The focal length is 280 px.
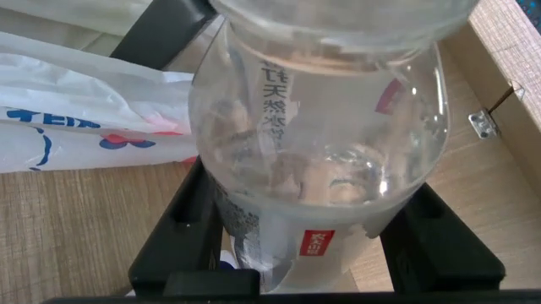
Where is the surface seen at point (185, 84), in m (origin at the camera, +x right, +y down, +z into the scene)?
(-0.063, -0.050, 0.205)

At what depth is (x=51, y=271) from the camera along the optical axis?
146 mm

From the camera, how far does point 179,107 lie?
17.9cm

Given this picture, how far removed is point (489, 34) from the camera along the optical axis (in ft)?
0.634

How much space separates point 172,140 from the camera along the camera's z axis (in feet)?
0.598

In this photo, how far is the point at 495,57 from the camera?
0.191 meters

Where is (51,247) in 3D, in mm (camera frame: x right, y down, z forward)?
(-121, 55, 150)

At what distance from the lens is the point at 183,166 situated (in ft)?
0.750

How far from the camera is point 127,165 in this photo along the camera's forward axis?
18.0cm

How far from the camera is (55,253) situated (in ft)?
0.491

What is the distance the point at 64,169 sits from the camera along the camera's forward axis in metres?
0.151

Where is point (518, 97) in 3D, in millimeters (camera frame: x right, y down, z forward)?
(171, -36, 185)
